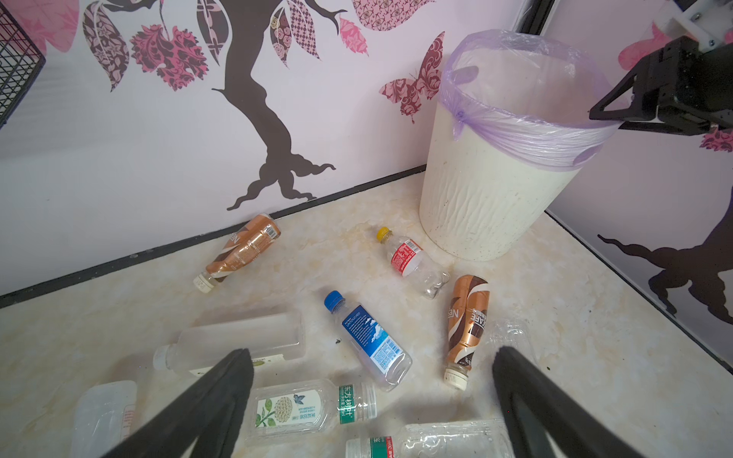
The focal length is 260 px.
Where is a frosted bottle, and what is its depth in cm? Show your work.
Position in the image: (383, 357)
Edges: (326, 297), (401, 380)
Size in the image = sqrt((401 - 326)^2 + (380 - 297)^2) = 112 px
Actual size: about 16.1 cm
Depth = focal length * actual size / size in the image = 260 * 16.1 / 112 = 37.4 cm
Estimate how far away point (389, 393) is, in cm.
38.2
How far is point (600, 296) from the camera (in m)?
0.498
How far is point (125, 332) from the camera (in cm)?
41.6
